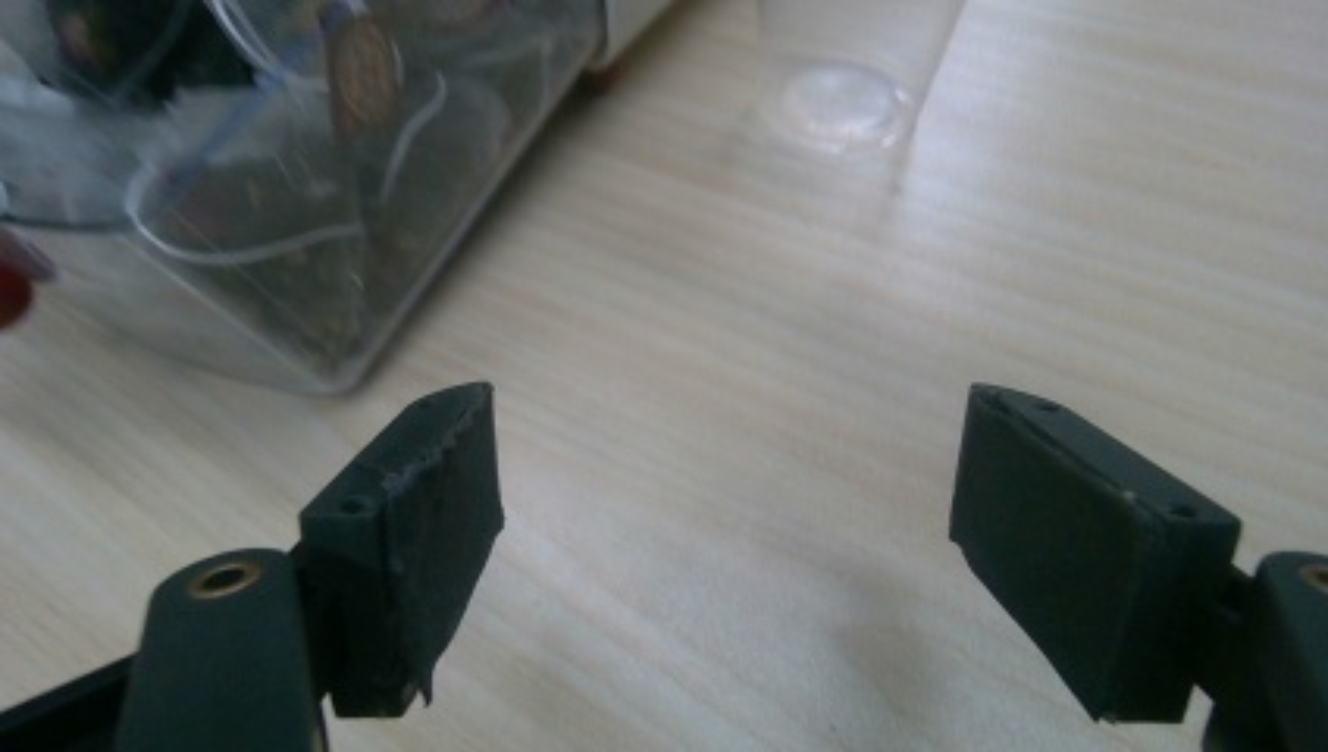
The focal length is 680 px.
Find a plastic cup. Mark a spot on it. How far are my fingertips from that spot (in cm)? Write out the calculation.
Where the fingertips would meet: pixel (716, 415), depth ≈ 11.2 cm
Plastic cup: pixel (850, 51), depth ≈ 17.3 cm
Forward = object depth − fingertip depth = 17.3 − 11.2 = 6.1 cm
Right of the fingertips ≈ 3.9 cm
Down from the fingertips ≈ -8.9 cm
Straight-line distance = √(forward² + right² + down²) = √(6.1² + 3.9² + (-8.9)²) = 11.5 cm
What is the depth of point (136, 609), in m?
0.125
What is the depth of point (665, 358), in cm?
15.3
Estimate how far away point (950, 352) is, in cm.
15.2
